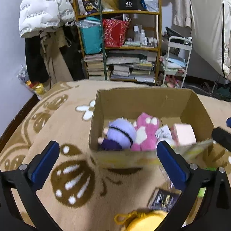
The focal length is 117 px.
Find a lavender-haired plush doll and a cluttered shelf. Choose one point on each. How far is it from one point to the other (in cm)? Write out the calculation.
Lavender-haired plush doll: at (121, 133), depth: about 23.5 cm
Cluttered shelf: at (121, 41), depth: about 86.1 cm
Offset in the image plane: about 61.5 cm
Depth offset = 86.1 - 23.5 = 62.6 cm
Total distance = sqrt(offset in the image plane^2 + depth offset^2) = sqrt(61.5^2 + 62.6^2) = 87.8 cm
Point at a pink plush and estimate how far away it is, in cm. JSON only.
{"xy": [145, 131], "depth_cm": 24.7}
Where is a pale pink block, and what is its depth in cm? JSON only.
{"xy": [184, 135], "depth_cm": 21.6}
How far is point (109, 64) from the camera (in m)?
1.023
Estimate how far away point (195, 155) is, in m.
0.200
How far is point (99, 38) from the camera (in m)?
0.826
